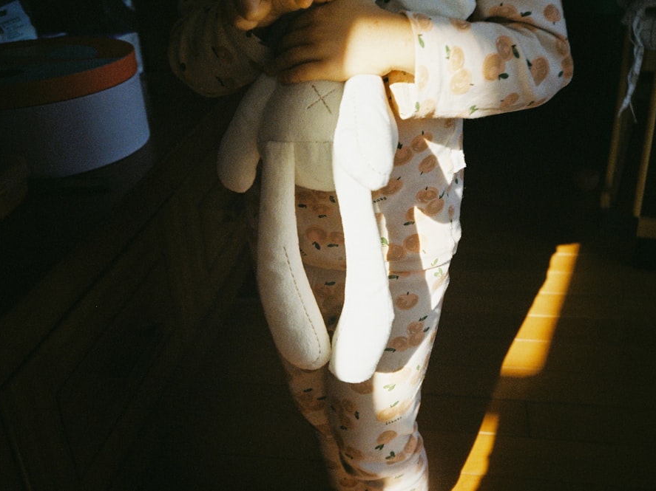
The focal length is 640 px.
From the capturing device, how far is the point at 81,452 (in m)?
0.70

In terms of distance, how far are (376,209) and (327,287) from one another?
115mm

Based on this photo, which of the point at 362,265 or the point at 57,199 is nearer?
the point at 362,265

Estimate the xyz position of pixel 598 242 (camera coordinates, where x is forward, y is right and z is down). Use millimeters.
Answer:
(1571, 654, -7)

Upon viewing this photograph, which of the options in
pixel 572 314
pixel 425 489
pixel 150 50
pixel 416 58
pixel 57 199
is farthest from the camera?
pixel 572 314

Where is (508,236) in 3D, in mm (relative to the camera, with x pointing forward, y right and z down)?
(1613, 448, -22)

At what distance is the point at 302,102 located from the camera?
0.57 m

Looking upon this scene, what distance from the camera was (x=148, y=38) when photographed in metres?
1.07

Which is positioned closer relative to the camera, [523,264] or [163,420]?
[163,420]

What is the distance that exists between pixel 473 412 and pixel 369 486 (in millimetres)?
348

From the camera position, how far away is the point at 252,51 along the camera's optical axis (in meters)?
0.66

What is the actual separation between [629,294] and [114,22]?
1.16 m

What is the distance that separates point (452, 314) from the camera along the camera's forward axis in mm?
1345

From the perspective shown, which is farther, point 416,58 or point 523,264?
point 523,264

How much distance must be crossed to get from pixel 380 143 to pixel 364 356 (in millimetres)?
202

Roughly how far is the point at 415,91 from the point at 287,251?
19cm

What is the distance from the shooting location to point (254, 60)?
66cm

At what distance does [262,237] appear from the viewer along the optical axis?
61 centimetres

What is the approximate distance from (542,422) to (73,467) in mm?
746

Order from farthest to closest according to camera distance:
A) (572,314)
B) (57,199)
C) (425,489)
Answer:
(572,314) → (425,489) → (57,199)

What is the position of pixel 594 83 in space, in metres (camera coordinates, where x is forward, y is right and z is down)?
(1.99, 0.82, -0.50)

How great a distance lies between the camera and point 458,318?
133 centimetres

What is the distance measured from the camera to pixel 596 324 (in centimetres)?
130
